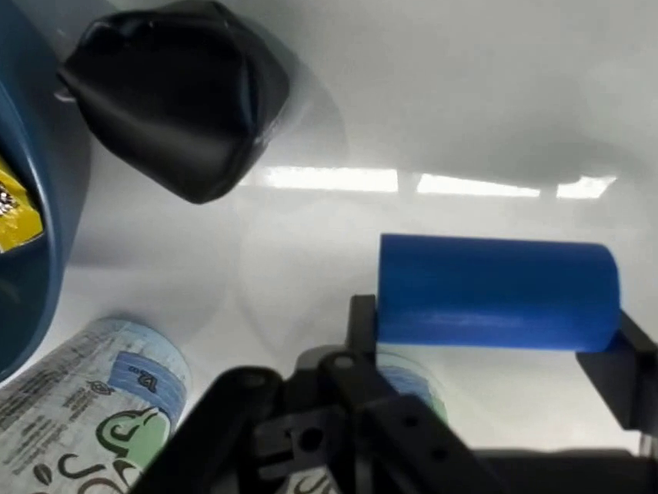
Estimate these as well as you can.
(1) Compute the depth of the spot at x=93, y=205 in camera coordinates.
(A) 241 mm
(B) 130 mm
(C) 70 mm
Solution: A
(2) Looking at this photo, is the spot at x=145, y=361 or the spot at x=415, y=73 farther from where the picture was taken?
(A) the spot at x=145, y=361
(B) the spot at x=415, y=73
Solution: A
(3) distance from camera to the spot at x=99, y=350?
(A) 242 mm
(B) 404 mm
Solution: A
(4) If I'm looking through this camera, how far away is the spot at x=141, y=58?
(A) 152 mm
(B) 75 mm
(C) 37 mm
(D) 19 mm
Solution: A
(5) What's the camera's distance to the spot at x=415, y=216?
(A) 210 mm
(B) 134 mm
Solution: A
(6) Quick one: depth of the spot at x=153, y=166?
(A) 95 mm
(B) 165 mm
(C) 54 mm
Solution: B
